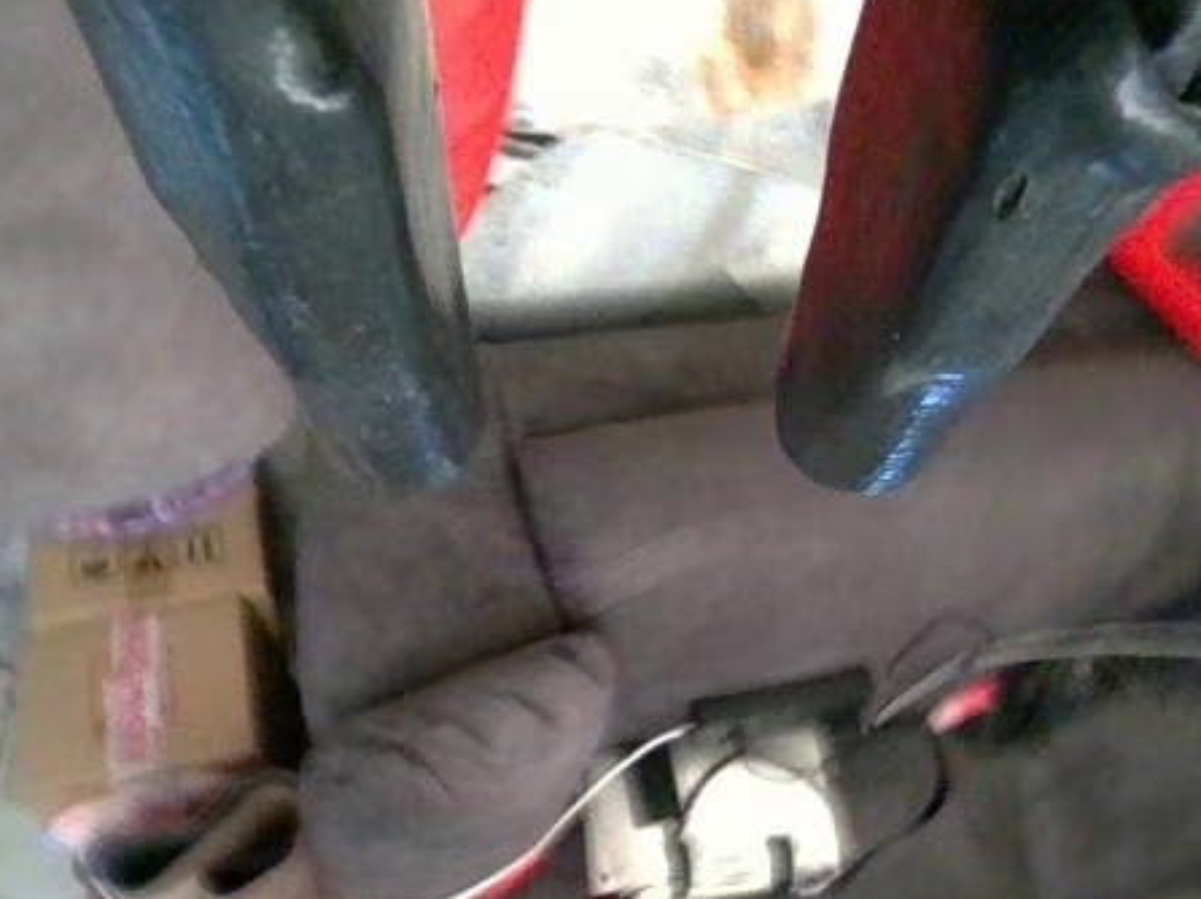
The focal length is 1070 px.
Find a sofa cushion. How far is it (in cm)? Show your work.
Pixel: (442, 781)
Edge pixels: (310, 840), (607, 720)
Apparent span = sqrt((607 - 310)**2 + (840 - 720)**2) = 320 px
Actual span ~ 27.0 cm
Distance from the camera = focal length * actual span / apparent span = 1070 * 27.0 / 320 = 90.3 cm
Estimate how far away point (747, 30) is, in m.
0.984
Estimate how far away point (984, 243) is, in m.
0.065
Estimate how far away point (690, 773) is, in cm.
123.1
